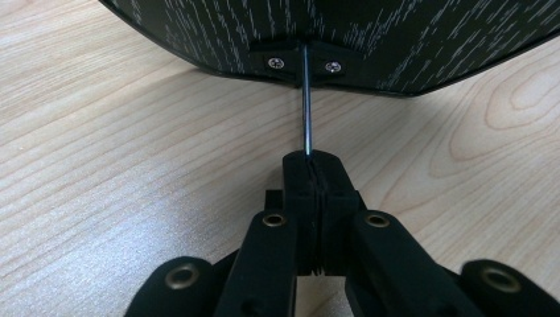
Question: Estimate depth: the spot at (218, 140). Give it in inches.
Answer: 4.9 in

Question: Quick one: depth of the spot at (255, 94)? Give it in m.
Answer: 0.141 m

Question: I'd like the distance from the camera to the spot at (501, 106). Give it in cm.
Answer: 14.3 cm

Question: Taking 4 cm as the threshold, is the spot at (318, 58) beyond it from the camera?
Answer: yes

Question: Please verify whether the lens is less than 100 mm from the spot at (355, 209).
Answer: yes

